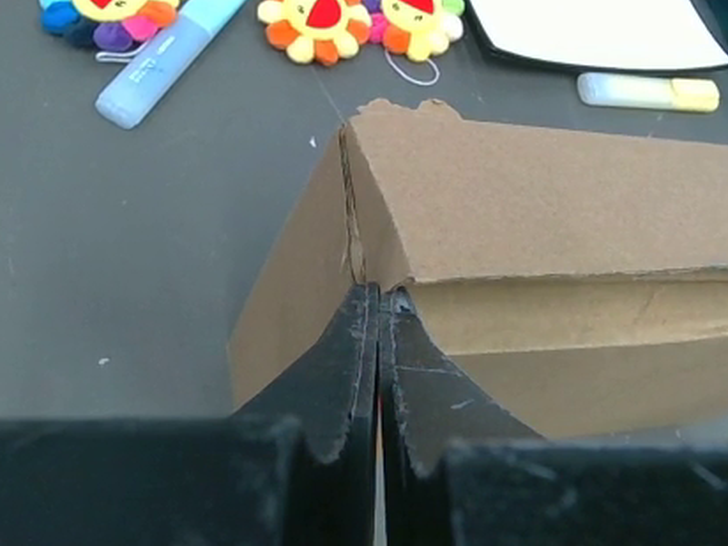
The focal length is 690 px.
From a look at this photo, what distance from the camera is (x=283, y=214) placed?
0.360m

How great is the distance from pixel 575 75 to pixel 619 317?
0.343 meters

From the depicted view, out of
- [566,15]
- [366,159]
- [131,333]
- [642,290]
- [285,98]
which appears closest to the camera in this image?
[366,159]

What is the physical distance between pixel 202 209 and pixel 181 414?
10.1 cm

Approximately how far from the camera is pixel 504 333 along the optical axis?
6.32 inches

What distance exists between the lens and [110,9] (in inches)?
13.87

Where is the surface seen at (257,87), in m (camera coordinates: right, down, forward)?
(-0.060, -0.105, 0.384)

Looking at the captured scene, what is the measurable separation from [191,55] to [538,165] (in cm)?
25.4

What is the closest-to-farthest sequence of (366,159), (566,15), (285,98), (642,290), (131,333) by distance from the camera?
(366,159) → (642,290) → (131,333) → (285,98) → (566,15)

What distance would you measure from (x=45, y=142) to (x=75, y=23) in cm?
6.7

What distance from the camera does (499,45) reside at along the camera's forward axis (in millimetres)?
425

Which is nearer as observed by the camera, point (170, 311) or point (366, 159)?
point (366, 159)

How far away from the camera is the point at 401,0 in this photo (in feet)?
1.380

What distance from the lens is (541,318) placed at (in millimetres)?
165

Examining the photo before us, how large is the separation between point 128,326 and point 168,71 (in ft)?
0.444

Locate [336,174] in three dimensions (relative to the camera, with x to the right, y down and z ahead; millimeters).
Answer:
(-7, -24, 168)

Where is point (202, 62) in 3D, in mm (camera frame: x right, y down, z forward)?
(-91, -118, 379)

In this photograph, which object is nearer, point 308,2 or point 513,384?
point 513,384

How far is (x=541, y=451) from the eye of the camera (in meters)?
0.034

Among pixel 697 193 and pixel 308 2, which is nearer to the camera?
pixel 697 193

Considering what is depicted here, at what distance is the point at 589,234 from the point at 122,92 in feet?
0.874

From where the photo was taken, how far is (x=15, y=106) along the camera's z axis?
335mm

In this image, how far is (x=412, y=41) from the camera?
0.422 metres
